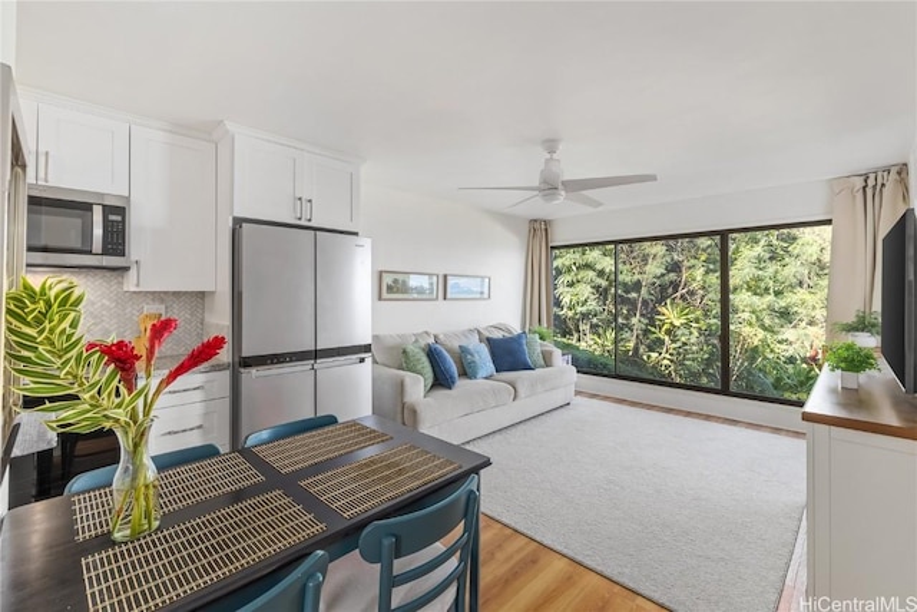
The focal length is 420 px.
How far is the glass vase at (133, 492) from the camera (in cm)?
104.6
